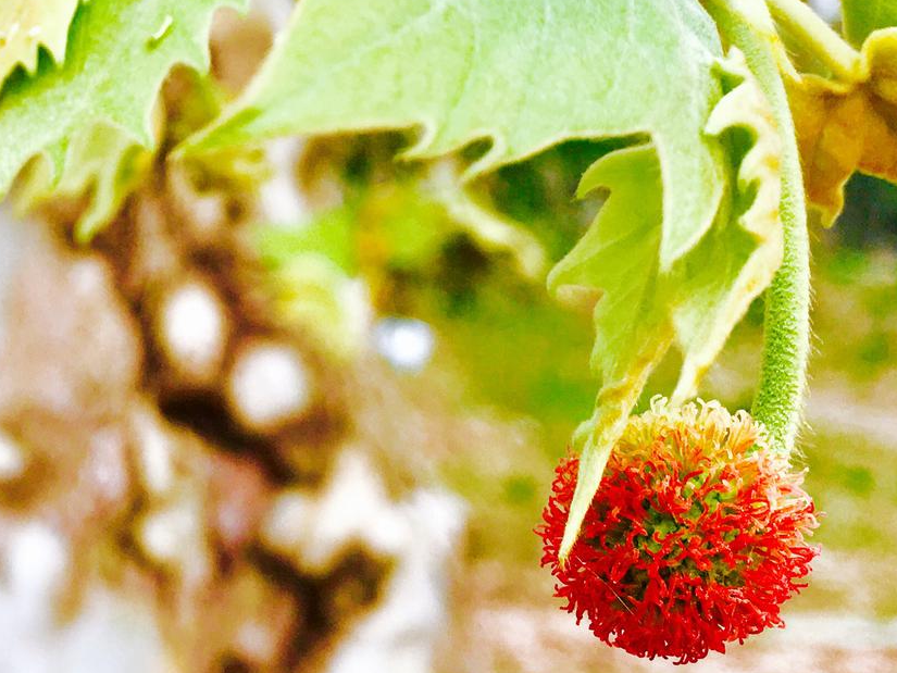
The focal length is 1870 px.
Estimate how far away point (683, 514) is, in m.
0.109
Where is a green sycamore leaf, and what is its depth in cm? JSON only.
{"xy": [483, 14], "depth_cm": 9.4}
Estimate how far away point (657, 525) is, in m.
0.109
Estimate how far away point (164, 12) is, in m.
0.113
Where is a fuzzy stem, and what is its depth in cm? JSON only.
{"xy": [797, 227], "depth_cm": 10.0}
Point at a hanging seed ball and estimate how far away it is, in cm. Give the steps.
Location: (683, 535)
Edges: (570, 610), (785, 465)
Size in pixels = sqrt((785 - 570)**2 + (610 - 465)**2) = 259 px
True size ~ 1.5 cm
Distance from the camera = focal length * true size / size in pixels = 1870 * 1.5 / 259 = 10.8 cm
